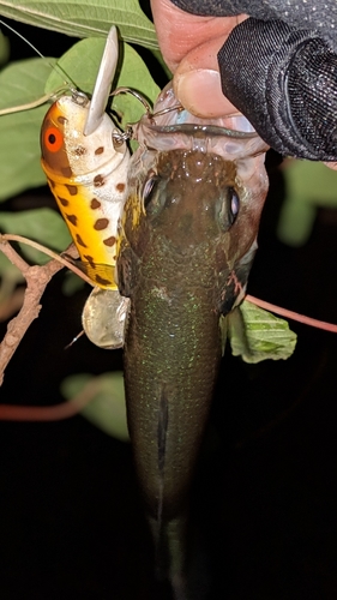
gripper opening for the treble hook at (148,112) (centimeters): 1.4
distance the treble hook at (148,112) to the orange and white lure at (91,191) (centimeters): 3.4
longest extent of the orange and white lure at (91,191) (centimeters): 10.1
